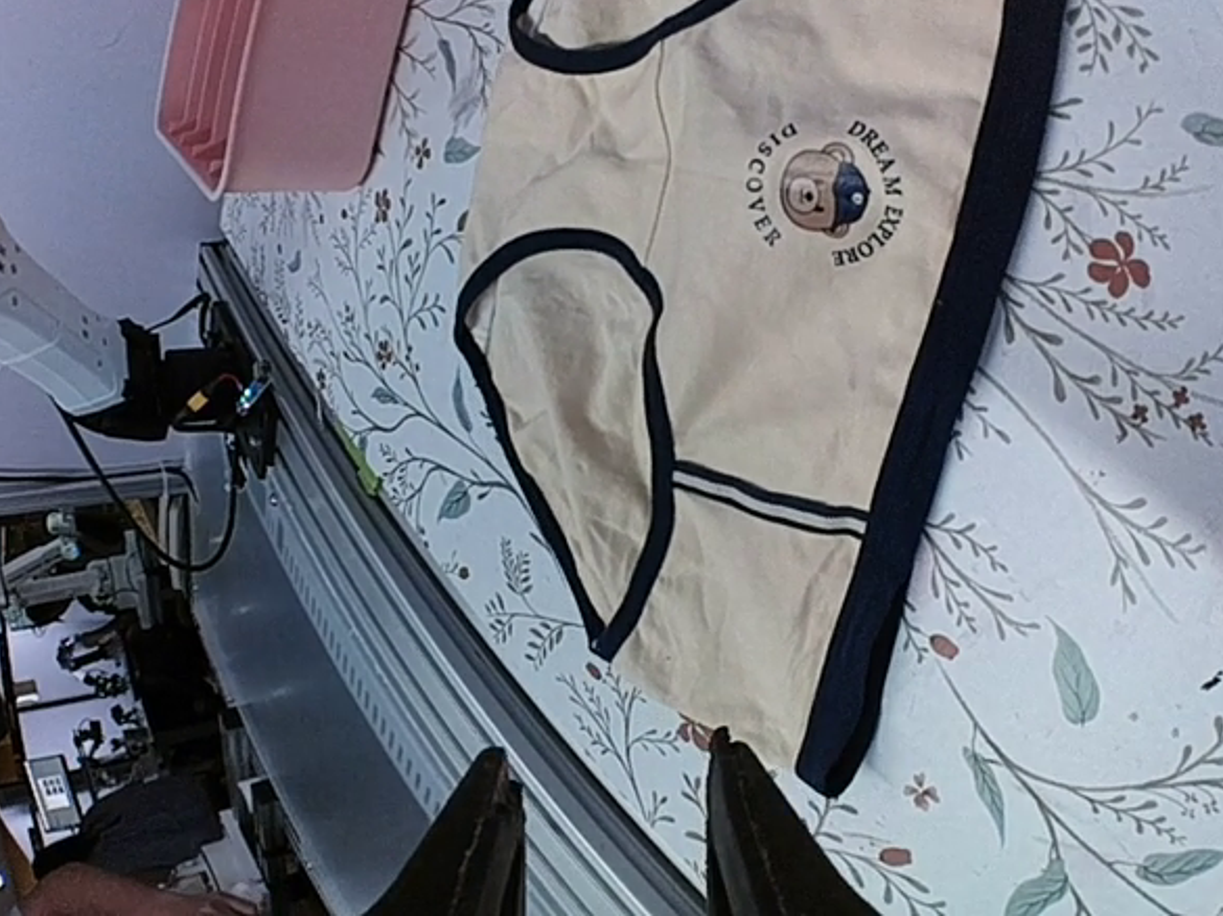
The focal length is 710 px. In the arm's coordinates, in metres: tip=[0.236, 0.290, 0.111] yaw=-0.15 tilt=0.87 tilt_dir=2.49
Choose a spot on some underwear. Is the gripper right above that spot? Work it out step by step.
Underwear: at (764, 132)
Spot straight below the gripper: (910, 592)
Error right in the picture ≈ -0.042 m
Error up in the picture ≈ 0.122 m
Picture right, in the arm's axes = (cos(yaw), sin(yaw)) = (cos(-0.15), sin(-0.15)) = (0.989, -0.149)
Picture up, in the arm's axes = (-sin(yaw), cos(yaw)) = (0.149, 0.989)
Move = error right · picture right + error up · picture up = -0.042 · (0.989, -0.149) + 0.122 · (0.149, 0.989) = (-0.023, 0.127) m
Target = tip + move = (0.236, 0.290) + (-0.023, 0.127) = (0.213, 0.417) m
Distance to move = √((-0.023)² + 0.127²) = 0.129 m
Lined up (within 0.02 m)? 0.129 ≥ 0.02, so no
